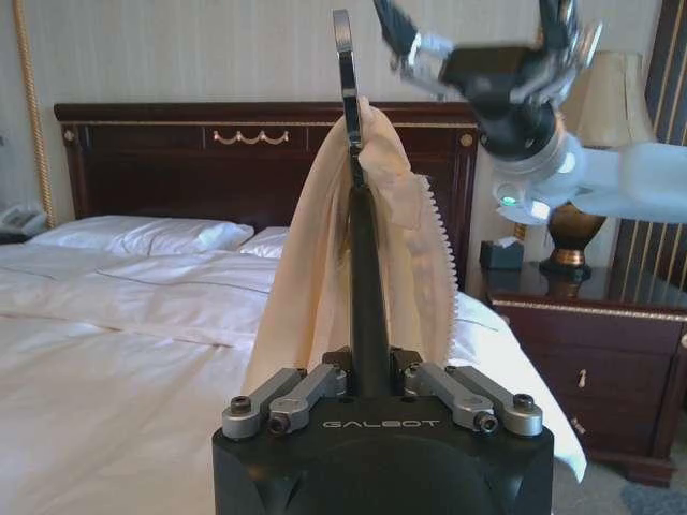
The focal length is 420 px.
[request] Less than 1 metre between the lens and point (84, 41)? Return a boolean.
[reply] False
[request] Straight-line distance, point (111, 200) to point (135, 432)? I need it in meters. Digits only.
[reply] 1.79
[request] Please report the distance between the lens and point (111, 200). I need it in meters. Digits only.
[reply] 2.07
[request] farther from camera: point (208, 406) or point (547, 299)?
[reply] point (547, 299)
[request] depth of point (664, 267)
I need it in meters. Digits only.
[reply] 1.67
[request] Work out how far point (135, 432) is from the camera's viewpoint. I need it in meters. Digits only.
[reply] 0.60
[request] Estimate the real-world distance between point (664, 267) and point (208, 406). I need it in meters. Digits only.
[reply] 1.81
